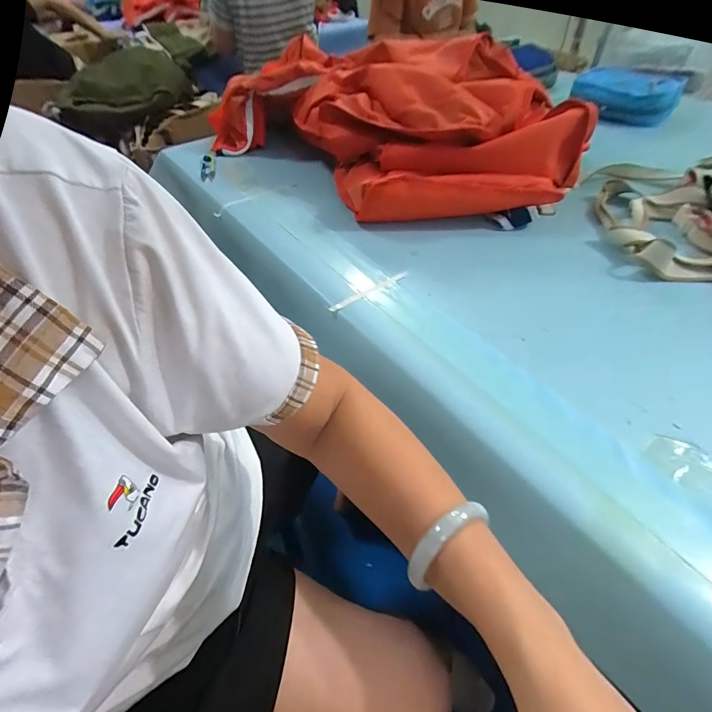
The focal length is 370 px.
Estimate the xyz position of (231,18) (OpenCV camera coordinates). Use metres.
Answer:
(-0.347, -0.938, 1.025)

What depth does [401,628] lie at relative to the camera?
459mm

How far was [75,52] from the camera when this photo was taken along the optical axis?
56.71 inches

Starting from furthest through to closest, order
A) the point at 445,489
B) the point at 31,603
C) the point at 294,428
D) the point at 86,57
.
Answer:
1. the point at 86,57
2. the point at 294,428
3. the point at 445,489
4. the point at 31,603

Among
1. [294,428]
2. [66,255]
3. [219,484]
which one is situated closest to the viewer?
[66,255]

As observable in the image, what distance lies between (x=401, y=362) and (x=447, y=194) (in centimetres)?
28.4

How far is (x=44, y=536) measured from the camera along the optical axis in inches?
6.68

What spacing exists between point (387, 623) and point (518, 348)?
0.37 metres

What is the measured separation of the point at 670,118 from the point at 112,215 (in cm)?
110.2

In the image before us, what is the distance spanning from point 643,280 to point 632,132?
493mm

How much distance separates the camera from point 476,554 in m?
0.21

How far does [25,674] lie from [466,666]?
84.6cm

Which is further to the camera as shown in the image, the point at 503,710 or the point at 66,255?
the point at 503,710

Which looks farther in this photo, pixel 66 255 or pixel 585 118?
pixel 585 118

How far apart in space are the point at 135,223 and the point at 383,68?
56.4 cm

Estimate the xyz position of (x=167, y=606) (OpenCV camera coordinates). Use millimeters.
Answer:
(-151, 201, 295)

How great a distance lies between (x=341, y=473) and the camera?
0.29 m

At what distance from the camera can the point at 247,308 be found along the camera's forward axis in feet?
0.73

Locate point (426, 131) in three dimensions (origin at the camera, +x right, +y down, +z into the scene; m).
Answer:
(0.101, -0.320, 0.526)

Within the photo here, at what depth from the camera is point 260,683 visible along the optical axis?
40.8cm

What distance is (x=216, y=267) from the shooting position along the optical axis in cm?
20.9

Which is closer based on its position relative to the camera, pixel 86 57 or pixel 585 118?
pixel 585 118

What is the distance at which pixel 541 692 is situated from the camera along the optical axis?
17.0 cm
